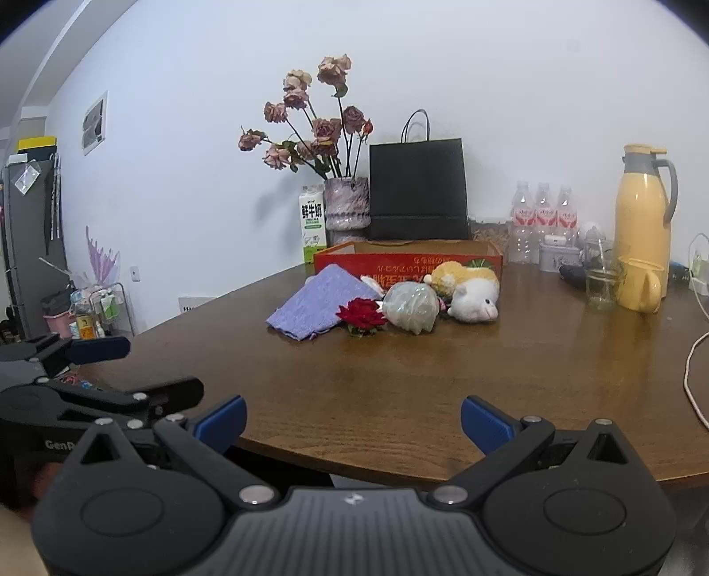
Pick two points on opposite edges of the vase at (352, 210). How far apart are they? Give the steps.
Actual size ≈ 12.3 cm
Endpoints: (325, 212), (369, 210)
Size in the image = √((369 - 325)² + (212 - 210)²) = 44 px
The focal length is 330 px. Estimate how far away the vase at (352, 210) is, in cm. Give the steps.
Depth = focal length · actual size / size in the image = 330 · 12.3 / 44 = 92.3 cm
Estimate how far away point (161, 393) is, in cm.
15.6
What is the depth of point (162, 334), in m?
0.460
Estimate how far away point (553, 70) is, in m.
0.595
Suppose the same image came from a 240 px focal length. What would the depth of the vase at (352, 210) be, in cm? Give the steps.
Depth = focal length · actual size / size in the image = 240 · 12.3 / 44 = 67.1 cm
